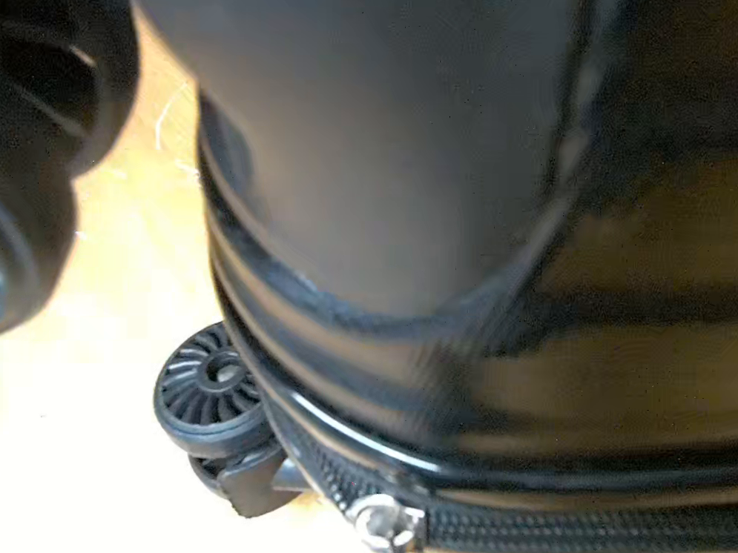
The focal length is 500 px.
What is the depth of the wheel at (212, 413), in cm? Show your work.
True size ≈ 6.0 cm
Opposite edges: (177, 349), (268, 512)
Size in the image = √((268 - 177)² + (512 - 349)²) = 187 px
Depth = focal length · true size / size in the image = 500 · 6.0 / 187 = 16.0 cm
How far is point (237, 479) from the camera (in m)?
0.157
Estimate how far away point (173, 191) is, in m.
0.294
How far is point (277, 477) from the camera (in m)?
0.160
